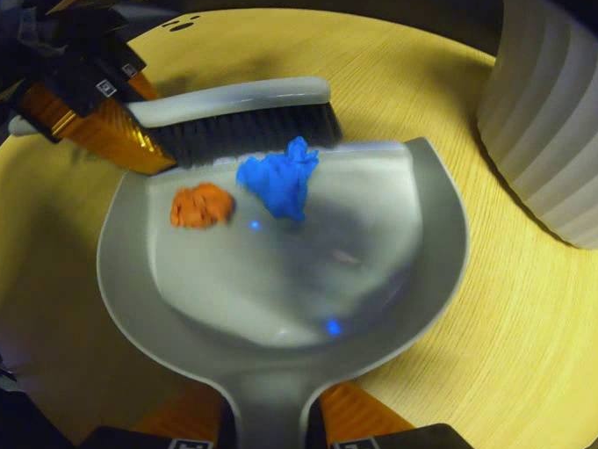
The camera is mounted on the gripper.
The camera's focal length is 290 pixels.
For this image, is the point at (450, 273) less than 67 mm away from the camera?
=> no
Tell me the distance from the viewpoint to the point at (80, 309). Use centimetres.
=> I'd estimate 14.7 cm.
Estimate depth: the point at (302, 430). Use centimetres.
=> The camera is 7.7 cm from the point at (302, 430).
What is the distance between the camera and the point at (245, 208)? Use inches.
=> That's 6.7 in.
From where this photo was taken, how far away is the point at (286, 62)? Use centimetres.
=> 25.4 cm or so.
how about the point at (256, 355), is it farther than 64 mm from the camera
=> yes
